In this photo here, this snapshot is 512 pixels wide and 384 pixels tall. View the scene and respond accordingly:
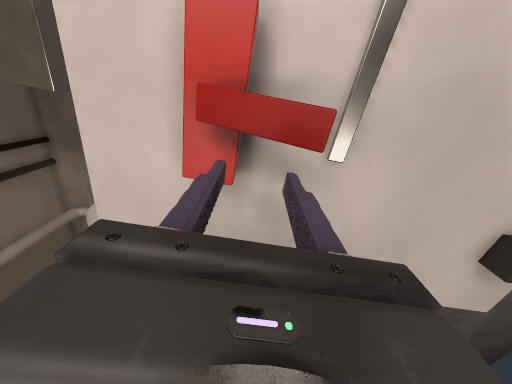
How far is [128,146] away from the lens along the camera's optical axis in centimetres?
29.2

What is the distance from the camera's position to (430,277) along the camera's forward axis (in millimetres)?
406

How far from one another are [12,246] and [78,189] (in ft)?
1.542

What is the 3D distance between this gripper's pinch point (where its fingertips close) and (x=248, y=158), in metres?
0.098

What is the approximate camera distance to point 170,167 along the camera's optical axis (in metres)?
0.306

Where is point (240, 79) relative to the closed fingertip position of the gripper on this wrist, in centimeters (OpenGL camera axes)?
(-1.6, 10.7, -0.6)

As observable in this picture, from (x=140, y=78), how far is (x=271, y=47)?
173mm

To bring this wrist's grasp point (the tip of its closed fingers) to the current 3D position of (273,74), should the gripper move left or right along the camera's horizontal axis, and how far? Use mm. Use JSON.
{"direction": "right", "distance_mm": 23}

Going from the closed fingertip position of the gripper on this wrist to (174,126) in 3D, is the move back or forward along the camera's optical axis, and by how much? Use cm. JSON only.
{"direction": "forward", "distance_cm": 7.1}

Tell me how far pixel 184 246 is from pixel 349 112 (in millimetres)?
275

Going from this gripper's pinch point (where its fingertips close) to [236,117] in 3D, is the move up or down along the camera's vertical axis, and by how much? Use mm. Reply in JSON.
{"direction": "up", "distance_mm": 55}

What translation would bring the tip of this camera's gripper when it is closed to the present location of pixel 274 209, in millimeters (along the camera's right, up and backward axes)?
(33, -47, -130)

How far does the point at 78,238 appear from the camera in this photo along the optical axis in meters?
0.065

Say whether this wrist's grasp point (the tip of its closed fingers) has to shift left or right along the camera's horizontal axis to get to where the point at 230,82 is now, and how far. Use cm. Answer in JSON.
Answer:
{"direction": "left", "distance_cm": 2.7}

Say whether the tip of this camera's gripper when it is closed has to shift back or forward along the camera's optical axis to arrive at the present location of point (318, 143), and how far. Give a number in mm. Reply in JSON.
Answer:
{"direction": "back", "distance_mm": 41}

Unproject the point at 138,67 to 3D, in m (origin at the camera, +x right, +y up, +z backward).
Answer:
(-0.150, 0.159, -0.248)

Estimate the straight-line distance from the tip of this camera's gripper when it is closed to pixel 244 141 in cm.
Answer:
10.0

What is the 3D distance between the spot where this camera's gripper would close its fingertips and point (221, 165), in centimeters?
4.0

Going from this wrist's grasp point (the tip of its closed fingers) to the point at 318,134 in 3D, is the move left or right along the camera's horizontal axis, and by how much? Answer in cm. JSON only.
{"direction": "right", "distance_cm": 5.4}

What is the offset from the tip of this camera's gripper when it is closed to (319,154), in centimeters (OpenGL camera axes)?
(9.7, 4.1, -8.7)
